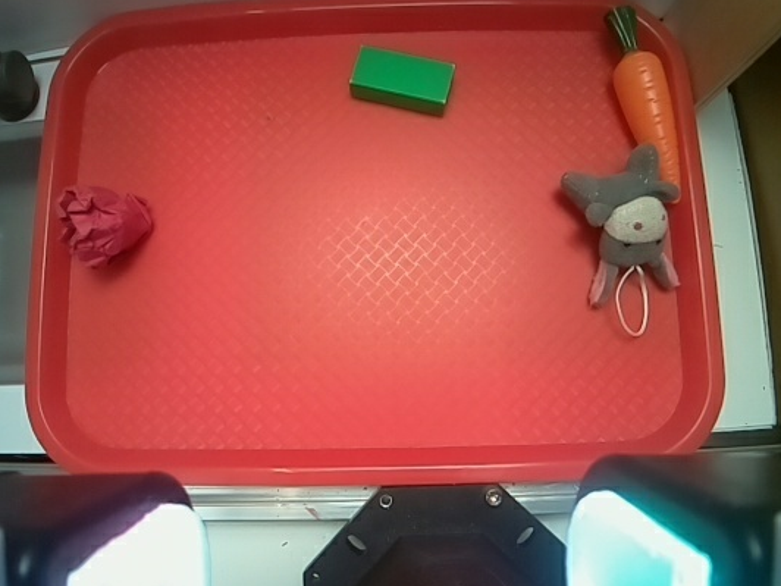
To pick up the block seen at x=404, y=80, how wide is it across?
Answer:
3.4 cm.
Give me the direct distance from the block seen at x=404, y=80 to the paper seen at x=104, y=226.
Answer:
20.1 cm.
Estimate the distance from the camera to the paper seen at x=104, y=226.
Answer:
26.9 cm.
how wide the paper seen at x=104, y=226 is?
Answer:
5.2 cm.
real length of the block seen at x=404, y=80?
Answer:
6.3 cm.
